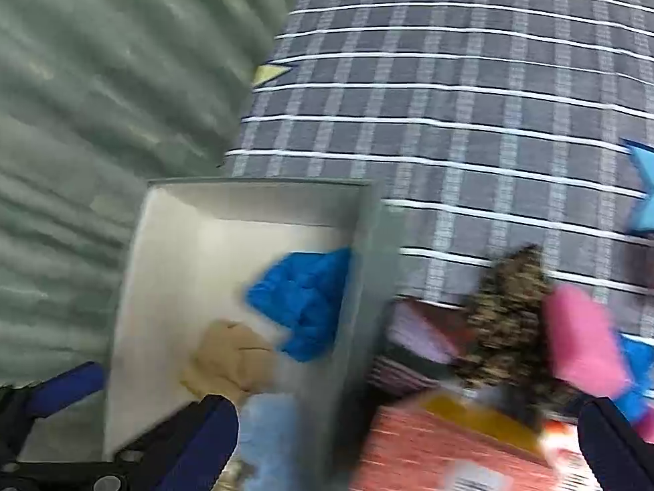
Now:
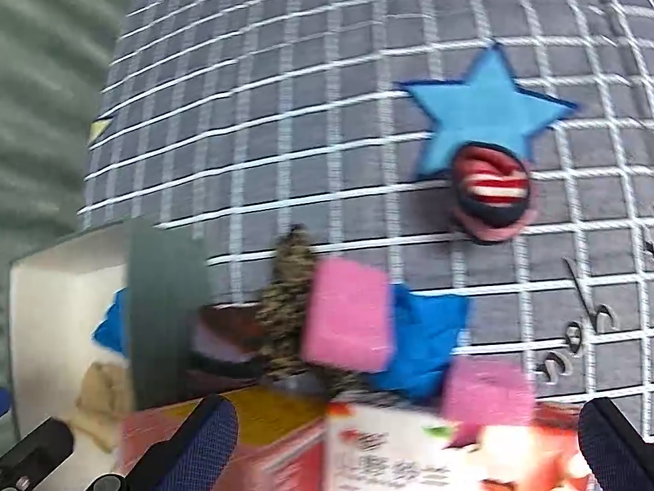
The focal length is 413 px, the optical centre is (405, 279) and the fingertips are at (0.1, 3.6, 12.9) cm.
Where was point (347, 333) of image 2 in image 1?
[603, 361]
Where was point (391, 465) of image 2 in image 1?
[588, 484]
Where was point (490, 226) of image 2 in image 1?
out of view
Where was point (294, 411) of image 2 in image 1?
[507, 422]
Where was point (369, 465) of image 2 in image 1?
[570, 482]
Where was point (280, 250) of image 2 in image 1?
[503, 263]
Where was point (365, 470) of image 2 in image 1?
[563, 485]
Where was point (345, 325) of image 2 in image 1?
[602, 354]
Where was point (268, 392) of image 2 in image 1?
[463, 398]
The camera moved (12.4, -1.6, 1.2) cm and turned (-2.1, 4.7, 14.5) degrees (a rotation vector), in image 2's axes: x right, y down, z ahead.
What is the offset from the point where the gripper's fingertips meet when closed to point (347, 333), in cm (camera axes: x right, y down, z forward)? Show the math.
Match in image 1: (603, 361)
Lens distortion: too large to triangulate
Depth by eye ≈ 20.1 cm
Right of the camera = (x − centre x) × depth / focal length = (347 − 405) × 20.1 / 413 = -2.8 cm
Down from the camera = (y − centre y) × depth / focal length = (333 − 279) × 20.1 / 413 = 2.6 cm
From the fingertips = (right, down, depth) − fingertips = (-2.8, 2.6, 20.1) − (0.1, 3.6, 12.9) = (-2.9, -1.0, 7.2) cm
If I closed now, would that point be between the fingertips? no
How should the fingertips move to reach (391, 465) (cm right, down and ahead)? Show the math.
Match in image 1: (588, 484)
Lens distortion: too large to triangulate
Depth by eye ≈ 20.0 cm
Right of the camera ≈ -0.7 cm
Down from the camera ≈ 9.7 cm
From the fingertips = (right, down, depth) − fingertips = (-0.7, 9.7, 20.0) − (0.1, 3.6, 12.9) = (-0.8, 6.1, 7.1) cm
If I closed now, would that point be between the fingertips? no
